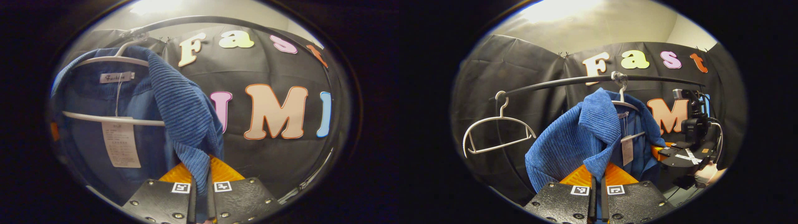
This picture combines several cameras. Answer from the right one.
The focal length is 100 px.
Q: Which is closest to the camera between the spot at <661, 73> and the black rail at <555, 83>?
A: The black rail at <555, 83> is nearer.
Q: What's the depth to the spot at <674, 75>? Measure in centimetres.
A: It's about 53.2 centimetres away.
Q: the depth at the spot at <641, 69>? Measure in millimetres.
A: Looks like 626 millimetres.
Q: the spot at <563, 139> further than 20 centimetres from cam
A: no
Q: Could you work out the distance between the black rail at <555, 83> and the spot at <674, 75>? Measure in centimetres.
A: About 78.7 centimetres.
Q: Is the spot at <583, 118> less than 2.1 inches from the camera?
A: no
